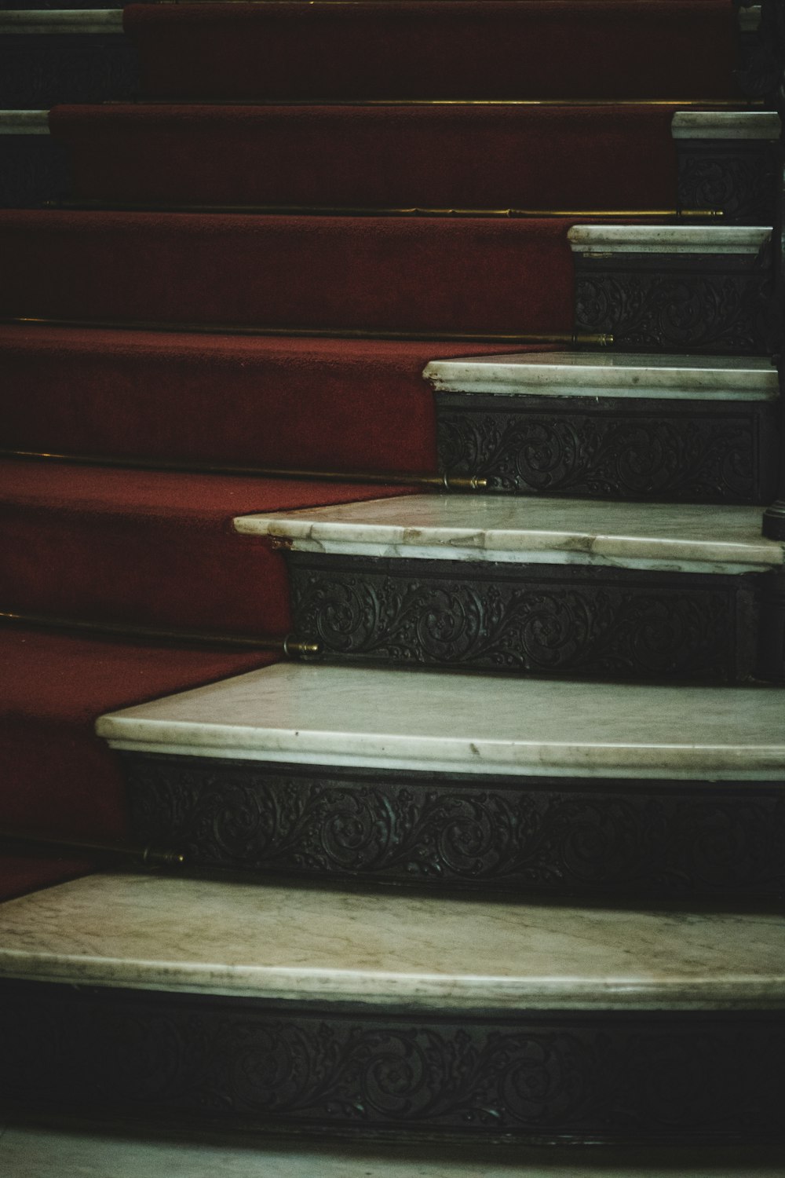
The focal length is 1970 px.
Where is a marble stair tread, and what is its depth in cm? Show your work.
Position in the image: (669, 239)
Opposite edges: (567, 237), (770, 235)
Size in pixels = √((770 − 567)² + (237 − 235)²) = 203 px
Physical size ≈ 28.4 cm
Depth = focal length × physical size / size in pixels = 1970 × 28.4 / 203 = 275.6 cm
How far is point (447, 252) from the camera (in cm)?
288.3
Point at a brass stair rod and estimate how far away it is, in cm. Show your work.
Position in the image: (374, 210)
Opposite edges: (45, 205), (723, 214)
Size in pixels = √((723 − 45)² + (214 − 205)²) = 678 px
Physical size ≈ 108.7 cm
Depth = focal length × physical size / size in pixels = 1970 × 108.7 / 678 = 315.8 cm
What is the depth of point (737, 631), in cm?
239.6
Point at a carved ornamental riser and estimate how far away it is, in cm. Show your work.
Position in the image: (525, 616)
Opposite edges: (292, 602), (754, 631)
Size in pixels = √((754 − 292)² + (631 − 602)²) = 463 px
Physical size ≈ 57.5 cm
Depth = focal length × physical size / size in pixels = 1970 × 57.5 / 463 = 244.7 cm
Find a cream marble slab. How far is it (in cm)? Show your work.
Position in the image: (606, 376)
Opposite edges: (422, 372), (775, 379)
Size in pixels = √((775 − 422)² + (379 − 372)²) = 353 px
Physical size ≈ 46.7 cm
Depth = focal length × physical size / size in pixels = 1970 × 46.7 / 353 = 260.6 cm
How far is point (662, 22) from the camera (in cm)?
316.3
